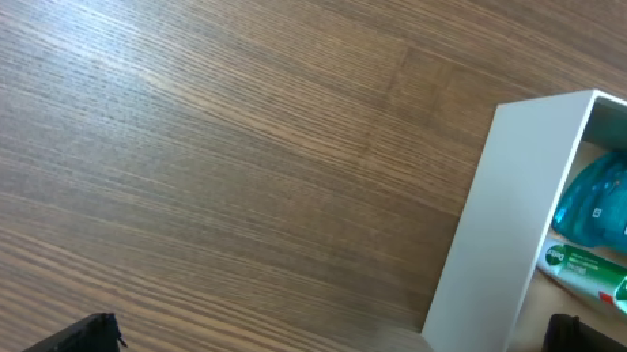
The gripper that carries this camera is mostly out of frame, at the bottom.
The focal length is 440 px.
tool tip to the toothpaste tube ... 237 millimeters
